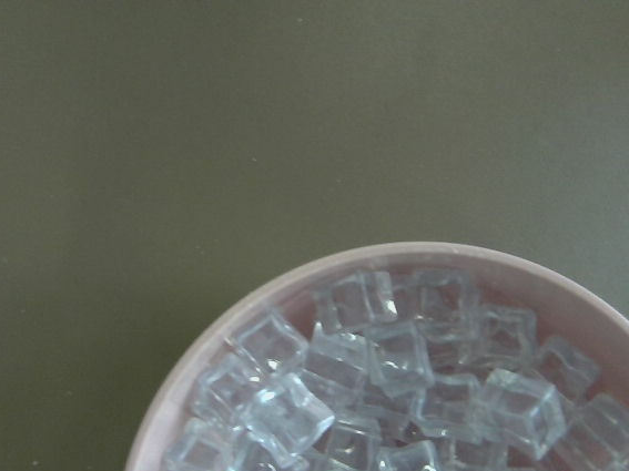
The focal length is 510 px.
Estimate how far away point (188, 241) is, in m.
0.266
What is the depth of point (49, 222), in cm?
26.6
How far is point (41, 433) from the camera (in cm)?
26.4
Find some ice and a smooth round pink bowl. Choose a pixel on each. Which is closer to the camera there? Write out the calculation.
Ice: pixel (285, 416), depth ≈ 20.0 cm
Smooth round pink bowl: pixel (570, 310), depth ≈ 18.0 cm
Depths: 18.0 < 20.0
Closer: smooth round pink bowl
